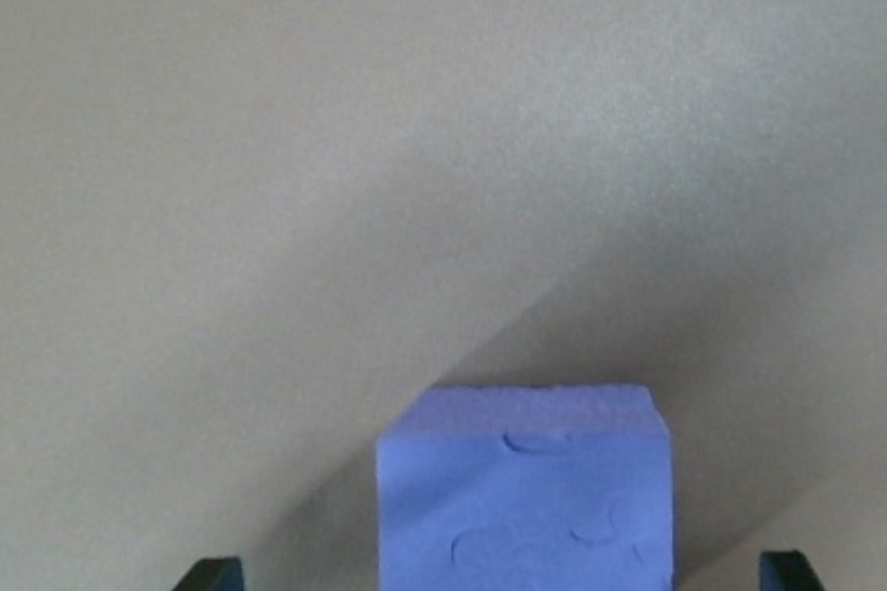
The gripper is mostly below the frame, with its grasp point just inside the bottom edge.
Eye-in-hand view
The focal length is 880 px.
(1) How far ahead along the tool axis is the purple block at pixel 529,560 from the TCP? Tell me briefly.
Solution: That'd be 0.4 inches.
